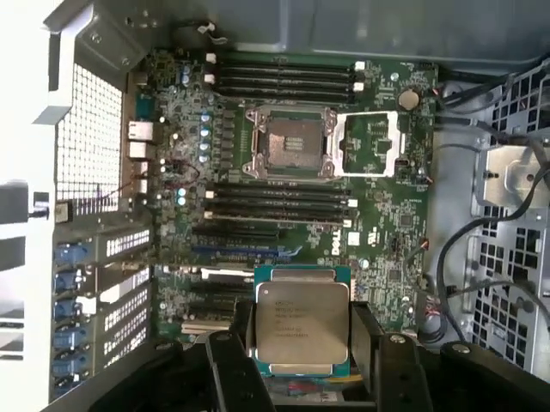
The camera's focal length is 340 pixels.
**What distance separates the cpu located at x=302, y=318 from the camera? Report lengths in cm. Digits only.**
15.7

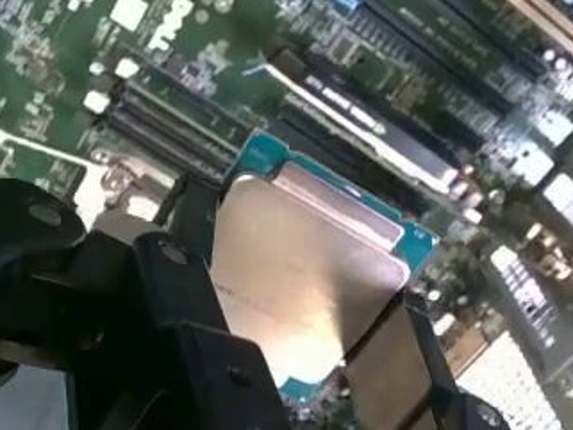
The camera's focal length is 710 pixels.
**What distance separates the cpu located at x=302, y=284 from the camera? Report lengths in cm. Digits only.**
14.4

